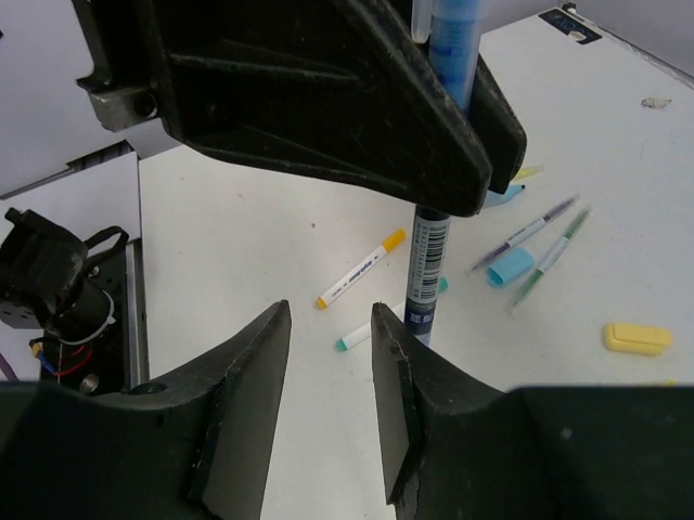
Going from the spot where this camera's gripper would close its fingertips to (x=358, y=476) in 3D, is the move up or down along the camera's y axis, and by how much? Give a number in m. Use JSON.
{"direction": "down", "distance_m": 0.151}

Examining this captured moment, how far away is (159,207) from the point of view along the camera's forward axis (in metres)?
0.567

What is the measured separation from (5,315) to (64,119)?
1.160 feet

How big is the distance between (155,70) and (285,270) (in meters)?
0.365

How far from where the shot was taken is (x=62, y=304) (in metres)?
0.396

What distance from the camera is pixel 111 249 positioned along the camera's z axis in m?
0.514

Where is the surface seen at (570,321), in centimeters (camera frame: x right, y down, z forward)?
(19.9, 4.9, 37.6)

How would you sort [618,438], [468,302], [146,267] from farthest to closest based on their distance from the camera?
[146,267]
[468,302]
[618,438]

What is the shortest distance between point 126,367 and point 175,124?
382mm

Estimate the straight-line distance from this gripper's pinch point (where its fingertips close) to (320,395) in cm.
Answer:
25.2

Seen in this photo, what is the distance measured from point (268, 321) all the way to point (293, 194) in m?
0.428

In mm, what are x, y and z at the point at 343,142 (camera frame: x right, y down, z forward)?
(-1, -30, 102)

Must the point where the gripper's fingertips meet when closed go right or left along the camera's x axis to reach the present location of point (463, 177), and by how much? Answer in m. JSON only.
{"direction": "right", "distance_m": 0.031}

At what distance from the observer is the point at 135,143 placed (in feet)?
2.164

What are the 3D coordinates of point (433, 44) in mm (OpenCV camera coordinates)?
(17, -44, 84)

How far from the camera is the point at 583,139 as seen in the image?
19.57 inches

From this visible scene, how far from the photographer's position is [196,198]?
0.562m

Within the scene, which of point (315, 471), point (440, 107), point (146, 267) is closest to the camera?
point (440, 107)

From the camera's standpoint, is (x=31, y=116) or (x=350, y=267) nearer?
(x=350, y=267)

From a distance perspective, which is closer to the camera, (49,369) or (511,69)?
(49,369)

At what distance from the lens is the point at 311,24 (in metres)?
0.089

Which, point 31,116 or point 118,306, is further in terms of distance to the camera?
point 31,116

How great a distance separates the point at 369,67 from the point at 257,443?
86mm

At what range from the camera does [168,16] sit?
0.096 metres

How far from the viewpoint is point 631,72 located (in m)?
0.548

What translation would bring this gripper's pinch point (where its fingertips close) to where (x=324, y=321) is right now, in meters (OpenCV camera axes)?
(-0.016, 0.038, 0.273)

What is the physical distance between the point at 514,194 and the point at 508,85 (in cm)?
20.7
